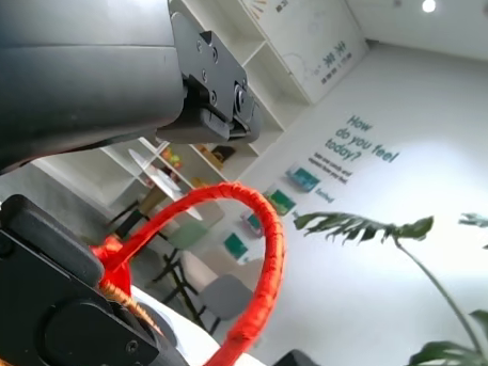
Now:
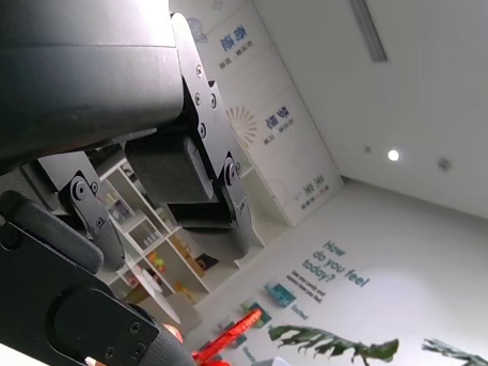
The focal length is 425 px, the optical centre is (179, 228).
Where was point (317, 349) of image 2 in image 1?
[346, 234]
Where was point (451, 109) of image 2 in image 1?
out of view
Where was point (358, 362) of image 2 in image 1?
[388, 243]
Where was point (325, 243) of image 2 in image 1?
[349, 119]
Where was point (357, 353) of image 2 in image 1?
[387, 234]
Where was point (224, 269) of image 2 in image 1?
[243, 158]
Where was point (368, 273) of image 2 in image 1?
[398, 147]
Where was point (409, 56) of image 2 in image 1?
out of view
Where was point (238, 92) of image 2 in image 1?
out of view
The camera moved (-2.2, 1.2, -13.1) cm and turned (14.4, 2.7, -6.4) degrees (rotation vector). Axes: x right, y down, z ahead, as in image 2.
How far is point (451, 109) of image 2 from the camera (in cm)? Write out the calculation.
In image 1: out of view, so can't triangulate
Depth by eye ≈ 259.9 cm
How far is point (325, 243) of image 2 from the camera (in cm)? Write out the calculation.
In image 1: (349, 119)
Lens distortion: small
Corrected for the turn = (349, 119) rotated by (-14.4, -2.7, 6.4) degrees = (327, 246)
Disparity in y = 246 − 243 = 3 px, too small to triangulate
Depth by eye ≈ 381.2 cm
